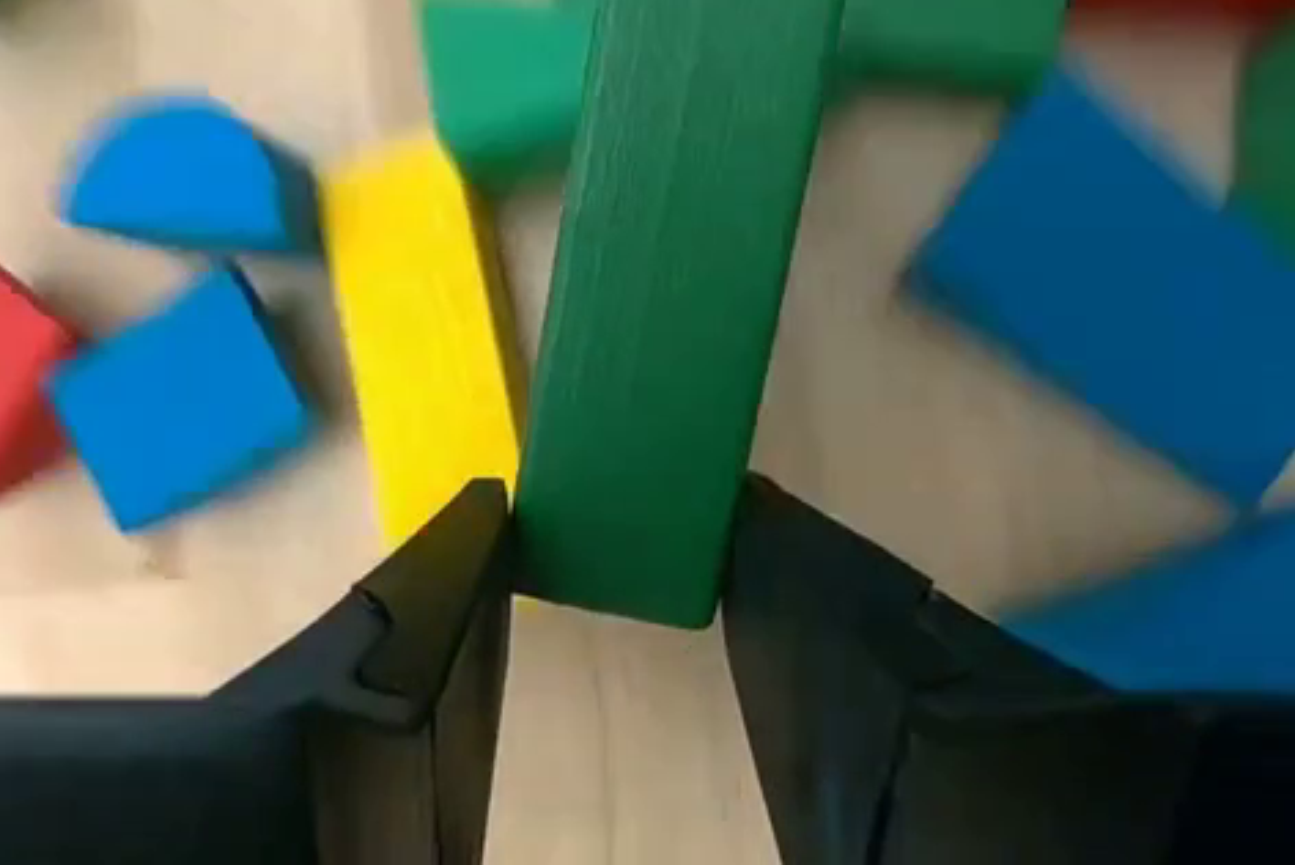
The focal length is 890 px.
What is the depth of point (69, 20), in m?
0.174
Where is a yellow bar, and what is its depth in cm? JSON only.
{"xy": [421, 330], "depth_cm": 13.5}
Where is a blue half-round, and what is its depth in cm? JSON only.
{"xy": [190, 174], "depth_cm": 13.3}
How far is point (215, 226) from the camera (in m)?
0.133
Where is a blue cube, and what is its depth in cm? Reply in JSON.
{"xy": [174, 394], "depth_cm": 13.9}
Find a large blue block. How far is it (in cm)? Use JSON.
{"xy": [1134, 275], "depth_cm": 11.4}
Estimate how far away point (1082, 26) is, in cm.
13.3
